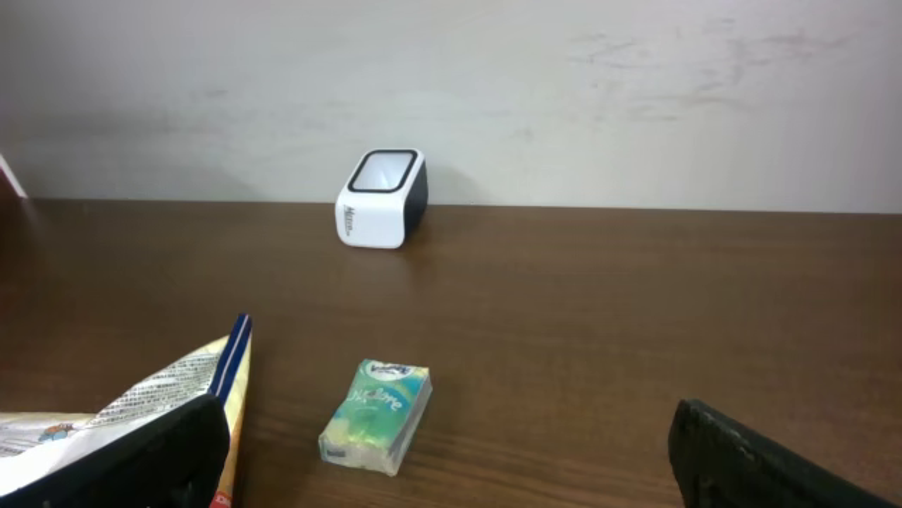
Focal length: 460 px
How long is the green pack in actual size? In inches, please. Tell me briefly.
Around 2.8 in long.
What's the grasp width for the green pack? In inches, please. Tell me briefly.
Around 1.9 in, I'd say.
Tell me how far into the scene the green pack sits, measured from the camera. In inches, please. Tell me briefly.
Looks like 10.9 in.
